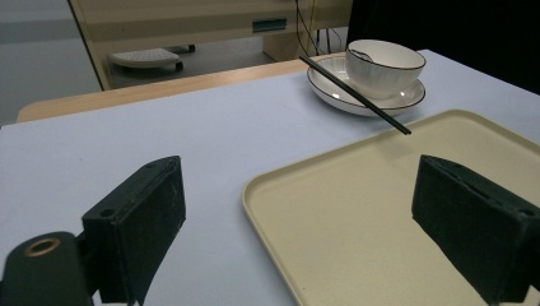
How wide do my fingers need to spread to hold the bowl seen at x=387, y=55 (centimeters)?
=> 10.0 centimeters
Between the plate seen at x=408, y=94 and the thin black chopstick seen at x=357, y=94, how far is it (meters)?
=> 0.111 meters
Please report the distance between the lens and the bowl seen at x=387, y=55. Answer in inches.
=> 17.8 inches
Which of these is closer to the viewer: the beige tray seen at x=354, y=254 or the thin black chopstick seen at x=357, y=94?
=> the beige tray
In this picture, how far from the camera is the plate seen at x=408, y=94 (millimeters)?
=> 430 millimeters
